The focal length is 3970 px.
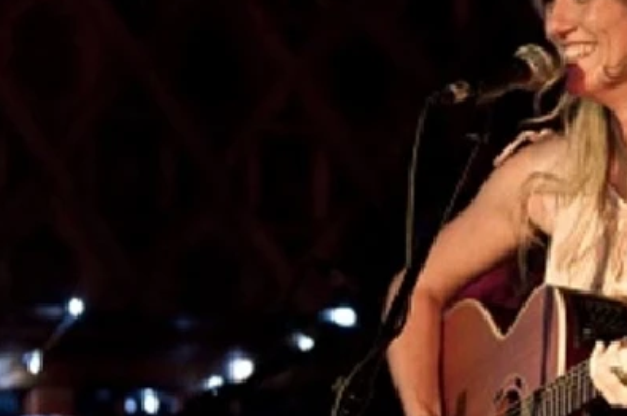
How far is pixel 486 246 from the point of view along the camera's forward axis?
542 centimetres

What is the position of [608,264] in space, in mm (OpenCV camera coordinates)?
(346, 66, 4640)

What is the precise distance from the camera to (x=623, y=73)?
4686 millimetres

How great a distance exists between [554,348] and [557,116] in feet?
1.71

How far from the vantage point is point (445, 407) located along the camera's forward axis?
5.71m

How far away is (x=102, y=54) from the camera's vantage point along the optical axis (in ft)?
29.8

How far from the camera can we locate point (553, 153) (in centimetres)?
508

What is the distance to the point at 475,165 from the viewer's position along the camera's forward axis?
496 cm

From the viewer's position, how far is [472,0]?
9776mm

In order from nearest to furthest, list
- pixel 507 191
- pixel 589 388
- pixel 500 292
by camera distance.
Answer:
1. pixel 589 388
2. pixel 507 191
3. pixel 500 292

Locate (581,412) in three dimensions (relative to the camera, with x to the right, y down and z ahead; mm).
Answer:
(302, 230, 4459)

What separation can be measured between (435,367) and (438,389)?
0.11 feet

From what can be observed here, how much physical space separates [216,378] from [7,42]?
904 millimetres

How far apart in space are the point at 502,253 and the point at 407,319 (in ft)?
0.92

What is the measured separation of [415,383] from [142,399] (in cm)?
347

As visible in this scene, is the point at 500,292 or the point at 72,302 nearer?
the point at 500,292

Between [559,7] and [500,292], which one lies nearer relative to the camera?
[559,7]

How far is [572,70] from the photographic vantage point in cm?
475

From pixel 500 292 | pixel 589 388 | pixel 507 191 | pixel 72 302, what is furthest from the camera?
pixel 72 302

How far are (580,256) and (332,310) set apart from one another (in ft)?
13.2

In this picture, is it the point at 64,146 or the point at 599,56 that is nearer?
the point at 599,56

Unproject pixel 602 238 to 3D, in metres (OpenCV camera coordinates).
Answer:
(0.34, 0.04, 4.69)

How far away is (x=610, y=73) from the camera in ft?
15.4
